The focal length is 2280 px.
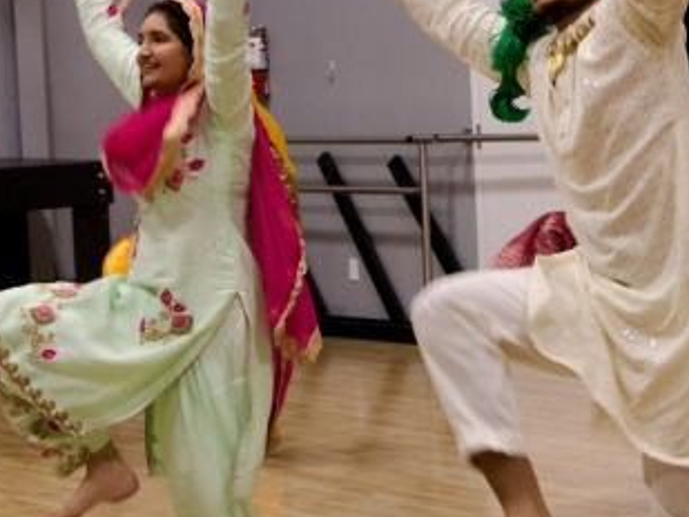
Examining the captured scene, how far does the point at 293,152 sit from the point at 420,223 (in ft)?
3.31

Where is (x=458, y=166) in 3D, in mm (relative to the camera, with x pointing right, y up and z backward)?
(529, 431, -10594)

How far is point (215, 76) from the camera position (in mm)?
4572

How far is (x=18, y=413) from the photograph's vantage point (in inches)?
185

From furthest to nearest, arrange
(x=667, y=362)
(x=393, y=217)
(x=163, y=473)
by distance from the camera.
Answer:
(x=393, y=217) > (x=163, y=473) > (x=667, y=362)

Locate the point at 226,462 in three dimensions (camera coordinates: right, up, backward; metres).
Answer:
(-0.24, -0.41, -4.64)

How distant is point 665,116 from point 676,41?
5.0 inches

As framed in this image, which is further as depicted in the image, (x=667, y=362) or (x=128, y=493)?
(x=128, y=493)

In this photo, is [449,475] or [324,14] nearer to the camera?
[449,475]

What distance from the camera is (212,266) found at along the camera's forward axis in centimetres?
470

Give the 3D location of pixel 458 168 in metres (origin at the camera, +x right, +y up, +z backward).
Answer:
(0.53, 0.42, -10.59)

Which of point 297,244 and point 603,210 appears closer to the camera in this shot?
point 603,210

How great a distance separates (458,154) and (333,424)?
8.42ft

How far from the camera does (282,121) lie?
38.0 ft

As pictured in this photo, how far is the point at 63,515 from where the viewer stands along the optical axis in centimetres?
477

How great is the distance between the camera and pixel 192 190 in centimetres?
469

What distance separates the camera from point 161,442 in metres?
4.69

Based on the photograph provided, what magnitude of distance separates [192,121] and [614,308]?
4.14 feet

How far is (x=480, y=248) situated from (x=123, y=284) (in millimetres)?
5837

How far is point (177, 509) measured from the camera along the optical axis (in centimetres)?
472

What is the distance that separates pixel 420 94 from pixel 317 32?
80 centimetres

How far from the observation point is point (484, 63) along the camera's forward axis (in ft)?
13.3

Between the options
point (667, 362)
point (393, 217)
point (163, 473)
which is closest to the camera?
point (667, 362)
